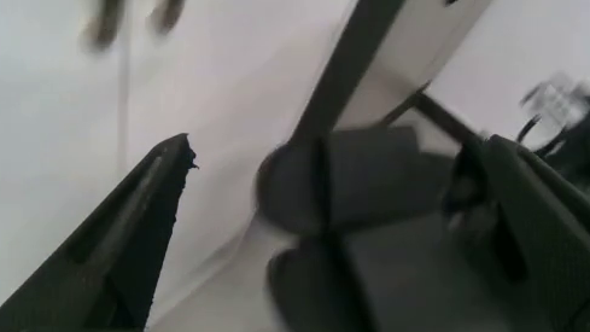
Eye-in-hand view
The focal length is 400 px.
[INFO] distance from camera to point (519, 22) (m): 1.010
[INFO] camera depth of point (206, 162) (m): 0.423
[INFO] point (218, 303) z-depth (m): 0.827
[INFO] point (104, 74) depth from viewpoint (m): 0.252
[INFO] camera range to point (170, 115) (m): 0.329
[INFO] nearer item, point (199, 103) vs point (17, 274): point (17, 274)
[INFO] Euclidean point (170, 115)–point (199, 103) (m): 0.034
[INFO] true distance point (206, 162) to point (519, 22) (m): 0.987
